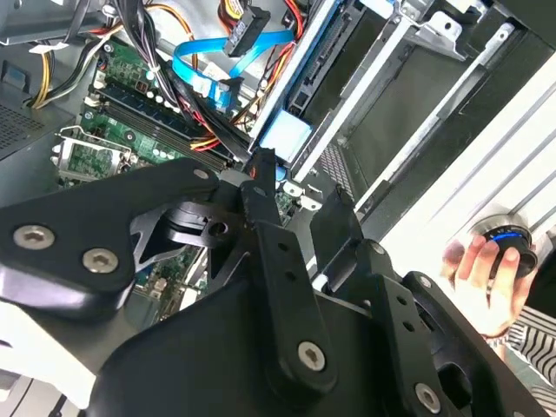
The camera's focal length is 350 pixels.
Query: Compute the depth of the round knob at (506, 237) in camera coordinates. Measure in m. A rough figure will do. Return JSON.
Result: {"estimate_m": 0.40}
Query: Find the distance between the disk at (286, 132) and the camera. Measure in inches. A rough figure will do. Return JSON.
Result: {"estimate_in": 8}
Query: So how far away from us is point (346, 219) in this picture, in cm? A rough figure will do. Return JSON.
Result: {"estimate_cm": 13}
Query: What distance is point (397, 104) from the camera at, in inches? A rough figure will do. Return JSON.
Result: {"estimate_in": 11}
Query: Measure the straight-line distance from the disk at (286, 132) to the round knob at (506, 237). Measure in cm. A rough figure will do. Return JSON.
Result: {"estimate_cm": 33}
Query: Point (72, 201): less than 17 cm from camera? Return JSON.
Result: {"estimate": true}
